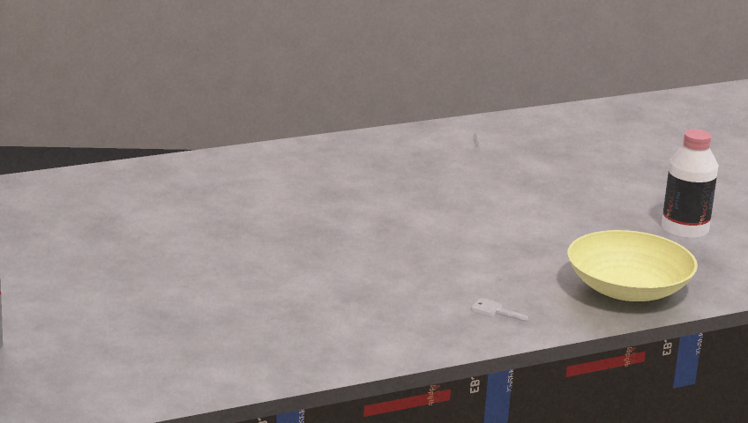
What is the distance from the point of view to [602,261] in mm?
2017

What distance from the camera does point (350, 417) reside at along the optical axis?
140.3cm

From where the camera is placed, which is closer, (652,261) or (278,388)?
(278,388)

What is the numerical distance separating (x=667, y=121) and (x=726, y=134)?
0.080 meters

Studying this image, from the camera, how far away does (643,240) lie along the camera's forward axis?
6.654 feet

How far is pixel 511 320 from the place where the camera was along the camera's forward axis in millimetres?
1904

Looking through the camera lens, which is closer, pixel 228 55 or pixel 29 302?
pixel 29 302

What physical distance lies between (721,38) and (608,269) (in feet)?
8.417

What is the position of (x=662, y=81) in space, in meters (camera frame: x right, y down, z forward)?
(0.698, -0.314, 4.502)

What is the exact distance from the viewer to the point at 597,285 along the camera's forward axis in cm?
192.9

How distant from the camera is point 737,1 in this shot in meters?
4.428

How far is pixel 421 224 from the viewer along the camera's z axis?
6.896ft

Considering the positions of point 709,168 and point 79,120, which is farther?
point 79,120

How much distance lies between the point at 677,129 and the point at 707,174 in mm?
330

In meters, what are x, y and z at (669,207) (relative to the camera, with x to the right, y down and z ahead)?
(0.335, -0.004, 2.106)

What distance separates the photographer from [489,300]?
1935 millimetres

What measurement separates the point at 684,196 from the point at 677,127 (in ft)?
1.104
